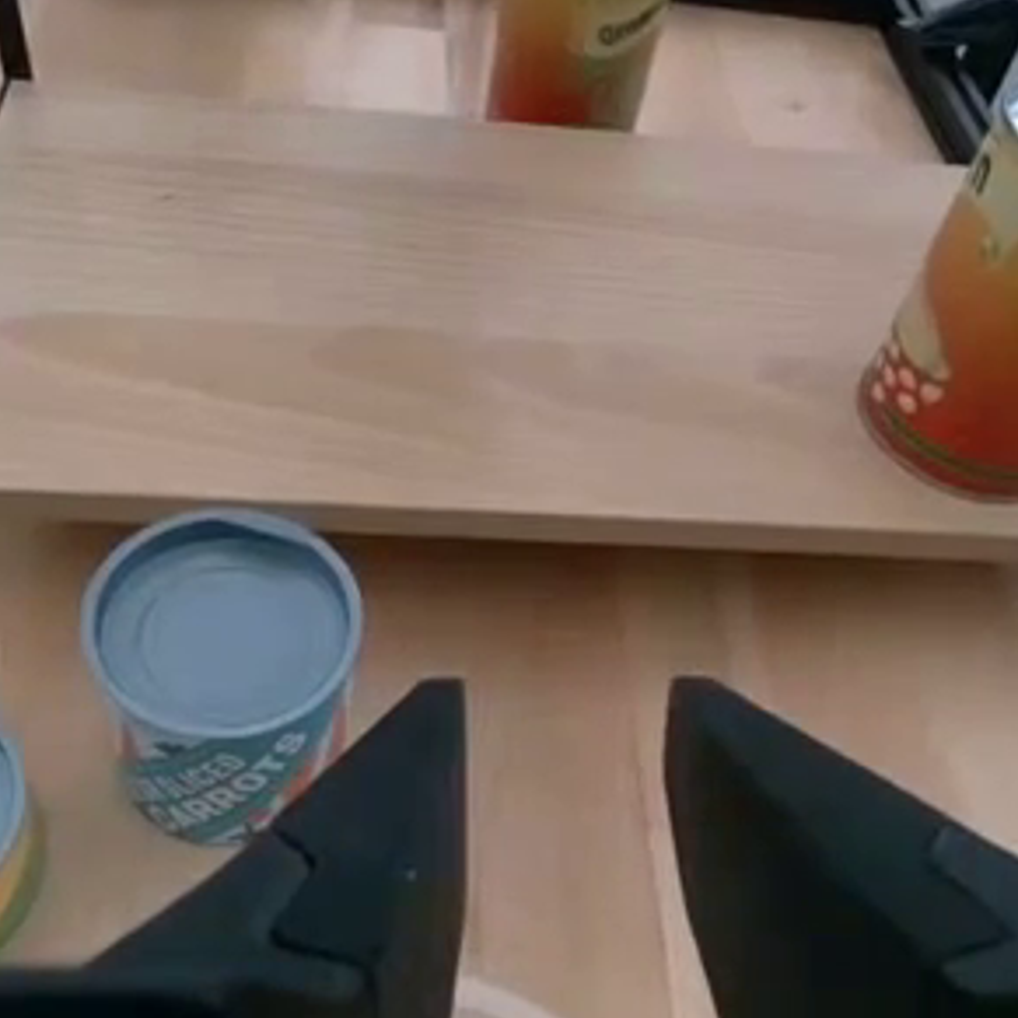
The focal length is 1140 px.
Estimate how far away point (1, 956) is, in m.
0.266
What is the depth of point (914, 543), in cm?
33.2
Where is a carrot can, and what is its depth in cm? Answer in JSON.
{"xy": [554, 8], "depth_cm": 41.9}
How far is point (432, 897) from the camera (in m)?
0.076
